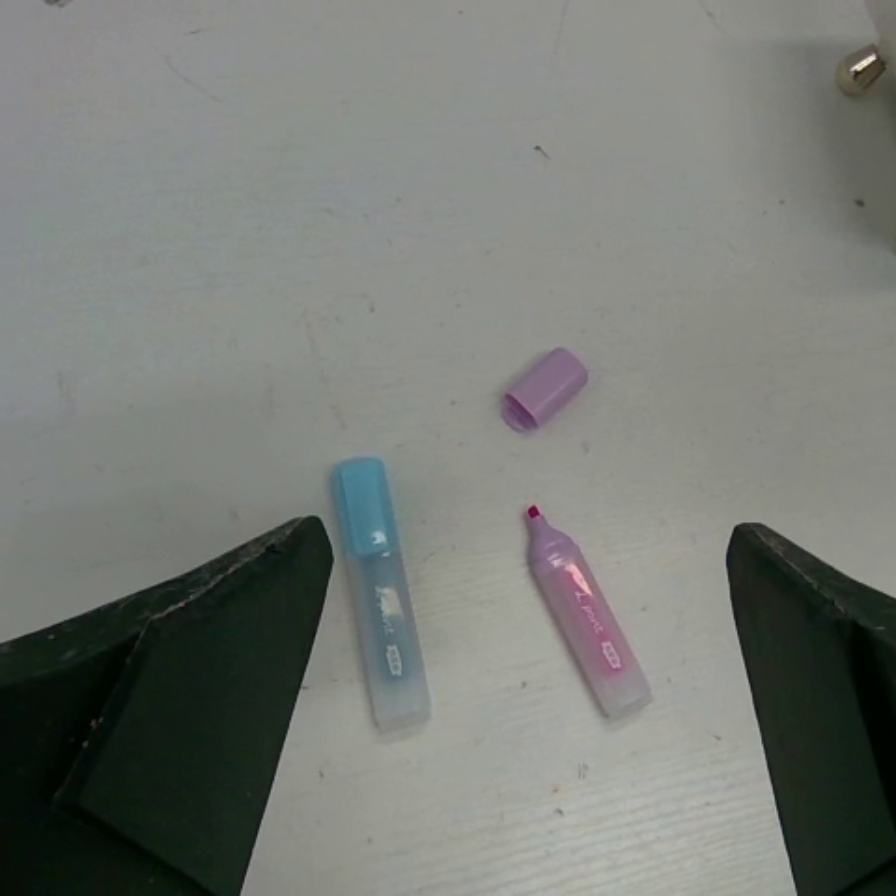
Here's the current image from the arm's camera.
In the left-right direction, the blue marker at 392,661 is displaced from the claw by 6.3 cm to the left.
The sideways correction needed to align the end effector with the purple cap is 0.6 cm to the right.
The side-to-side move that centers the gripper on the pink marker at 568,583 is 1.2 cm to the right.
The approach-axis offset between the TCP and the pink marker at 568,583 is 8.5 cm.
